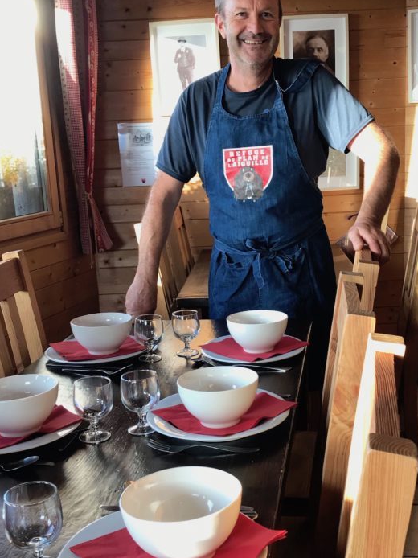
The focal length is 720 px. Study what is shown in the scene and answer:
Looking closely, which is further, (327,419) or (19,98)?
(19,98)

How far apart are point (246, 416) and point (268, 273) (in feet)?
3.38

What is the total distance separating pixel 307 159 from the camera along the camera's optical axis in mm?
2447

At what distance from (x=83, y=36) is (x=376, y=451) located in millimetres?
3585

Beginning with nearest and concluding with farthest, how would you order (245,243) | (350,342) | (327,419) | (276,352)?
(350,342) < (327,419) < (276,352) < (245,243)

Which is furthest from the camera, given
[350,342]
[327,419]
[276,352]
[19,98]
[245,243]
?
[19,98]

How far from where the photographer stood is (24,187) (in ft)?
11.9

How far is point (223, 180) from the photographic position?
96.3 inches

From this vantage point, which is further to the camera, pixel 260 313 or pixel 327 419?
pixel 260 313

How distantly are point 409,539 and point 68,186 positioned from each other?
8.37 feet

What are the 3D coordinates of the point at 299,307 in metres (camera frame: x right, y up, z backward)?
(0.30, -0.09, -2.36)

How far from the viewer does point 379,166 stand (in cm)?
228

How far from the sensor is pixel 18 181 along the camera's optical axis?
3.58 meters

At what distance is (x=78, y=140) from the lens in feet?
12.7

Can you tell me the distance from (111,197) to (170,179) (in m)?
1.57

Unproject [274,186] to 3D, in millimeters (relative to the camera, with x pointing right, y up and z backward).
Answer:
(217, 303, -2378)

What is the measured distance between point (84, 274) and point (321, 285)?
200 centimetres

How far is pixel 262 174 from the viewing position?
2.40 meters

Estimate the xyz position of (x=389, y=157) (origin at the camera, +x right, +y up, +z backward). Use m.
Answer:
(0.58, 0.39, -2.29)

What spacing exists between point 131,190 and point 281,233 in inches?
72.9

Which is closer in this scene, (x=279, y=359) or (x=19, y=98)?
(x=279, y=359)

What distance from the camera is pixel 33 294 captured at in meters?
2.19

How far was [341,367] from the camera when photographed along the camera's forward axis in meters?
1.14
